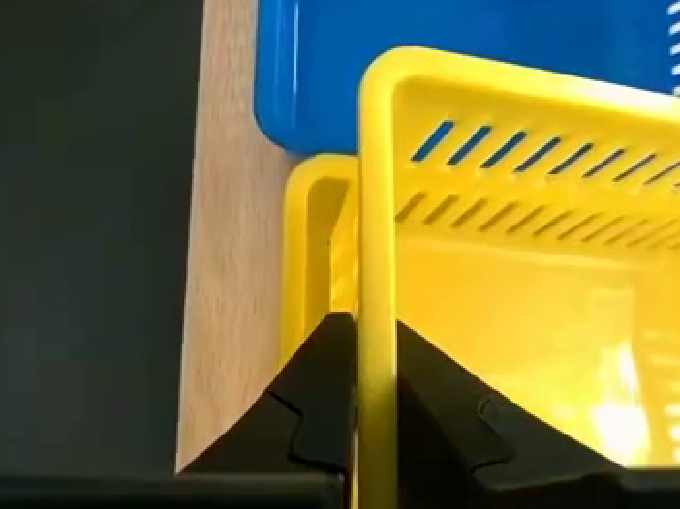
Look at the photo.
Input: How far is the yellow basket at column 626, row 283 from where the picture was taken in millimetres?
Output: 182 millimetres
Input: Of point column 551, row 326 and point column 361, row 41, which has the smaller depth?
Output: Point column 551, row 326
Input: Measure how far point column 55, row 449 and point column 551, row 326 are from each other. Report lengths in millimetres.
Output: 233 millimetres
